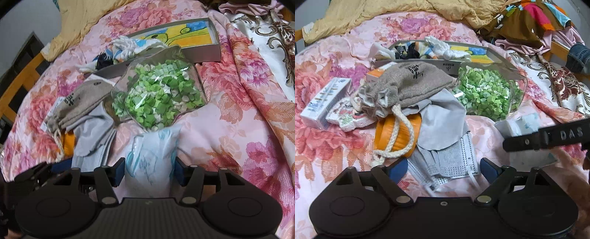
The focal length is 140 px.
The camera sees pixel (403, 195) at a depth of 6.3 centimeters.
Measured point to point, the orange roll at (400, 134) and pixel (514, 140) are 12.1 centimeters apart.
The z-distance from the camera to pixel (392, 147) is 11.9 centimeters.
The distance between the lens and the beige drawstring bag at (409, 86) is 15.0 centimeters.
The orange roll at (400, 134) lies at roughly 12.6 centimeters from the camera.
